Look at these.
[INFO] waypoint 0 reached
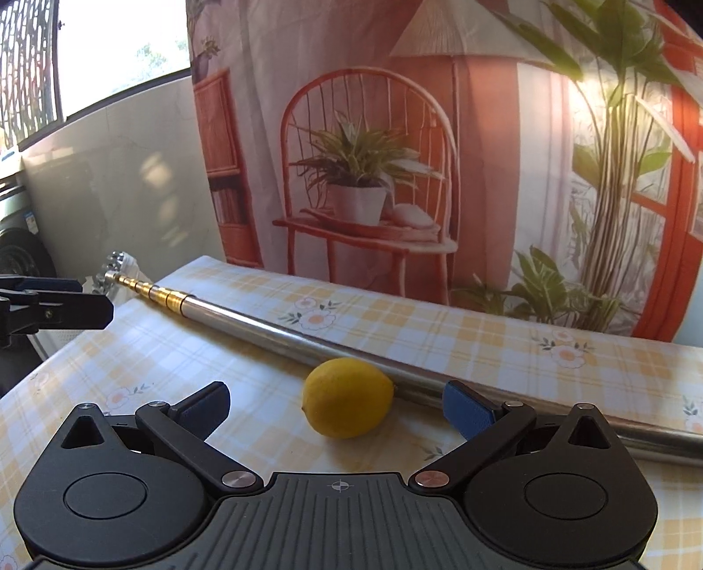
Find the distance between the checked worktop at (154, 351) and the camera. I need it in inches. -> 13.1 inches.
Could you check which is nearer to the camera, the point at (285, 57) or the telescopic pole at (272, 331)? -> The telescopic pole at (272, 331).
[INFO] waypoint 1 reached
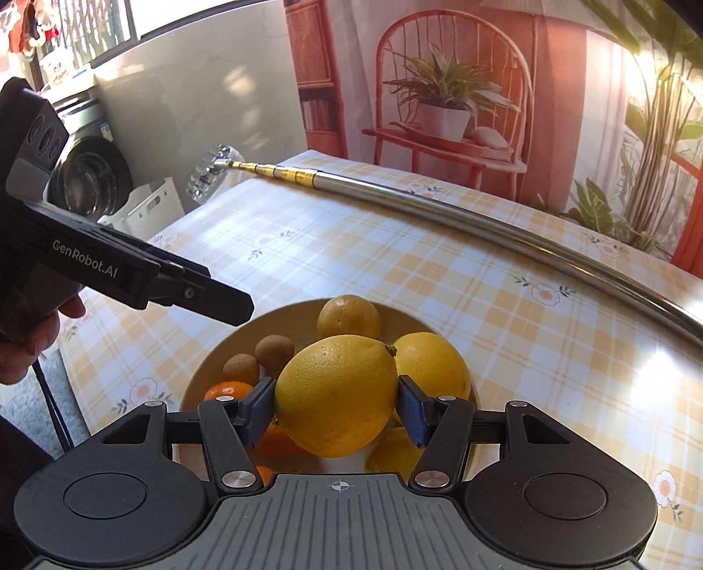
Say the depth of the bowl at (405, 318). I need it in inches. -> 9.5 inches.
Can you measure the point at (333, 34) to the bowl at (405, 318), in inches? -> 34.5 inches.
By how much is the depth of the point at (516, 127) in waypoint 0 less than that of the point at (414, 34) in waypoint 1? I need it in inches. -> 5.2 inches.
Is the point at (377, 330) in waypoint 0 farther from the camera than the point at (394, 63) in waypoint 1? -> No.
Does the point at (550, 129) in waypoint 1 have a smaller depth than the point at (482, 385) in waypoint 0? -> No.
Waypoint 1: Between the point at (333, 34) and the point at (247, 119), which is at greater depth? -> The point at (247, 119).
